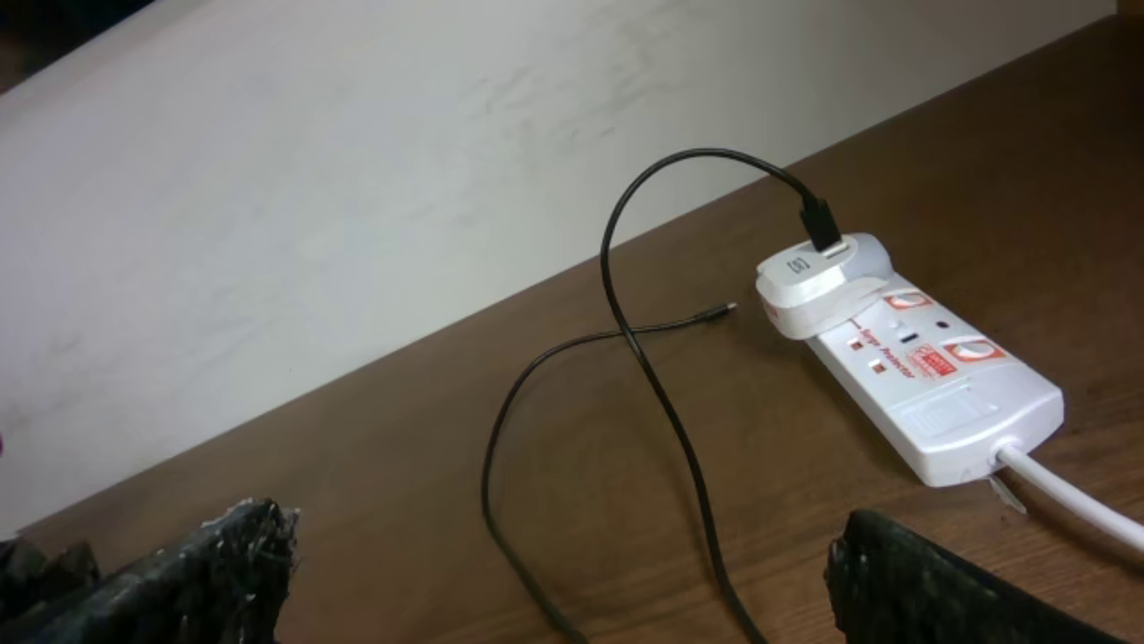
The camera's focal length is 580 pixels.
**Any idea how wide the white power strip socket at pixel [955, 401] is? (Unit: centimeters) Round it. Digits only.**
7

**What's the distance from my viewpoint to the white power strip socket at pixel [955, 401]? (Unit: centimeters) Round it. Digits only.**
26

